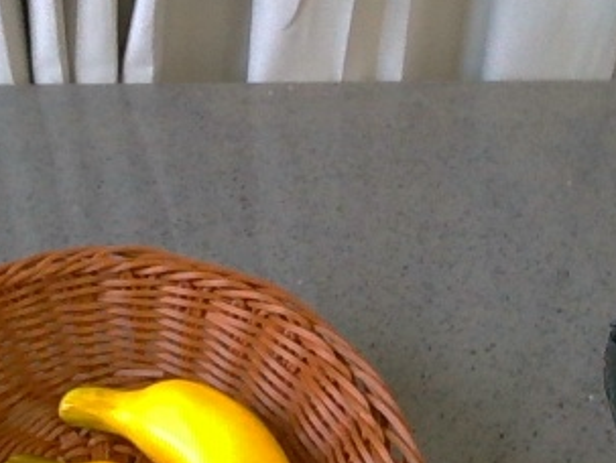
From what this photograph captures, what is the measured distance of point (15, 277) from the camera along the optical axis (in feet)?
1.15

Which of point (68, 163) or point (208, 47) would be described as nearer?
point (68, 163)

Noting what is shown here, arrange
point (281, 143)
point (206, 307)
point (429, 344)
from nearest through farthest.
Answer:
point (206, 307) < point (429, 344) < point (281, 143)

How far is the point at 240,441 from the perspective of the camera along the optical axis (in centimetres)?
30.5

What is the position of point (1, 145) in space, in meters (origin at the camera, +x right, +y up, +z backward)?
(-0.220, 0.061, -0.556)

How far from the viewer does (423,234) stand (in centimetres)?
50.4

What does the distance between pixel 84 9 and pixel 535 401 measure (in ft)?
1.36

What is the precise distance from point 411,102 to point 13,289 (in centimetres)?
37.2

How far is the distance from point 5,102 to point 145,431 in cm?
37.4

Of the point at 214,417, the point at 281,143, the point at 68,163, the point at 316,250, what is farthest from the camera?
the point at 281,143

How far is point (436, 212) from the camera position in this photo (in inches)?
20.51

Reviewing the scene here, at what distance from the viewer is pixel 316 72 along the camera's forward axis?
64.0cm

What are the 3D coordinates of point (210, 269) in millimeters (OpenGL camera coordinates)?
(-44, -16, -362)

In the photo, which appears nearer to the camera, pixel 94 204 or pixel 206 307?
pixel 206 307

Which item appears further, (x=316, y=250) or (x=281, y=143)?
(x=281, y=143)

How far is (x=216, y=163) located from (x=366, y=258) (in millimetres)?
134

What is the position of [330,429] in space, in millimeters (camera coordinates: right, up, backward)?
(8, -76, -324)

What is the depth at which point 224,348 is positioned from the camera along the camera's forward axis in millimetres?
364

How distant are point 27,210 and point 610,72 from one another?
1.505 ft

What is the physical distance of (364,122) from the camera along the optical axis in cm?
60.6

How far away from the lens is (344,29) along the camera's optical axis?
2.000 ft

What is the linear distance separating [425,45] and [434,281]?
0.831 feet

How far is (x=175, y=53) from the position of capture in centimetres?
63.3
